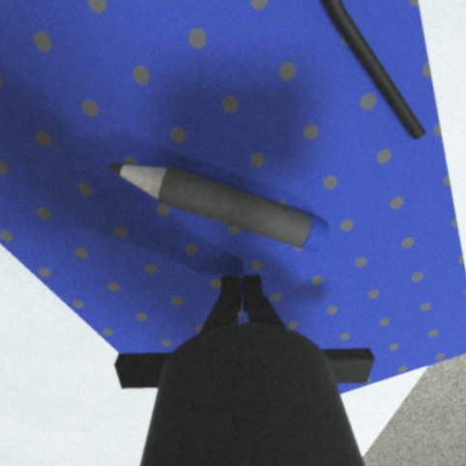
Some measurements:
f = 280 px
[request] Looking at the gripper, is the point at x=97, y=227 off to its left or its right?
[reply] Left.
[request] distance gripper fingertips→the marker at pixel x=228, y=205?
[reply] 5.3 centimeters.
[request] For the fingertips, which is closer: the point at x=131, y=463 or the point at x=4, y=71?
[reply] The point at x=4, y=71.
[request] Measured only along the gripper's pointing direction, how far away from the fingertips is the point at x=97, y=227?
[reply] 0.7 centimeters.
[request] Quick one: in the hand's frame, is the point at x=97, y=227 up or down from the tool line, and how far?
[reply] Up: 3.3 centimeters.
